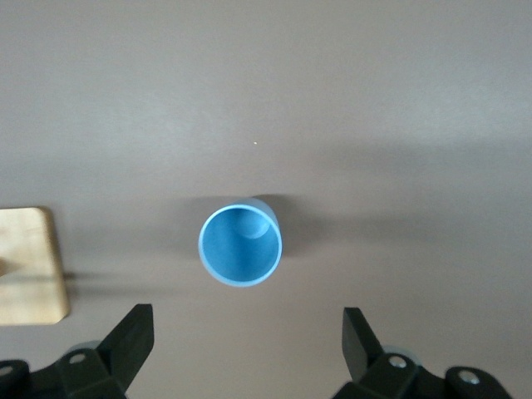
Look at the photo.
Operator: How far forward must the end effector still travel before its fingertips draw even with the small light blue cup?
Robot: 0.228 m
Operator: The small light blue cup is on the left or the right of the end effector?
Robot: Left
